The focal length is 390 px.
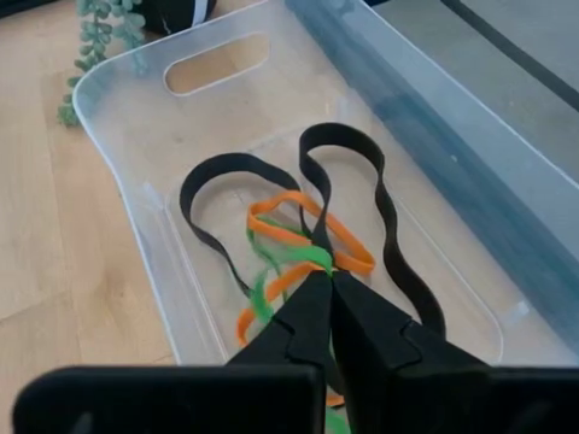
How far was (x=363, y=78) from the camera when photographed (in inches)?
9.81

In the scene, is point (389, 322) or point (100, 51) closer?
point (389, 322)

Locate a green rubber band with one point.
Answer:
(293,254)

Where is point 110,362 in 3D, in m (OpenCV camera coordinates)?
(-0.084, 0.068, 0.182)

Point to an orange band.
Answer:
(299,230)

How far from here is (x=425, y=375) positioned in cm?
4.9

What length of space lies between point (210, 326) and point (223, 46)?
218 millimetres

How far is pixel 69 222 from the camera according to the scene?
0.23 m

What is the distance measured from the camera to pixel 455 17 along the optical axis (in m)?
1.64

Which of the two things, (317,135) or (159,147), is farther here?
(159,147)

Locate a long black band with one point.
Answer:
[389,217]

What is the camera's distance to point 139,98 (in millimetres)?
282

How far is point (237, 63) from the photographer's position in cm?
28.9

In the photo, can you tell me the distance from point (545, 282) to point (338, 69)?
183mm

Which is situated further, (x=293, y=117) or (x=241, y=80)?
(x=241, y=80)

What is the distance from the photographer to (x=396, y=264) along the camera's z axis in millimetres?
180

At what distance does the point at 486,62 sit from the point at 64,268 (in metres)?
1.66

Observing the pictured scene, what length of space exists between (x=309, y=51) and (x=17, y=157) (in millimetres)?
215

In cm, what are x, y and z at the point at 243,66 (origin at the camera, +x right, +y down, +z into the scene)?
(-3.4, -11.0, 28.6)

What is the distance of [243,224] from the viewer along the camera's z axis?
0.696 ft

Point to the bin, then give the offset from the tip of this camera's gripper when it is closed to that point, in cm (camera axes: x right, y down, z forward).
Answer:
(408, 181), offset (5.4, -3.9, 10.4)
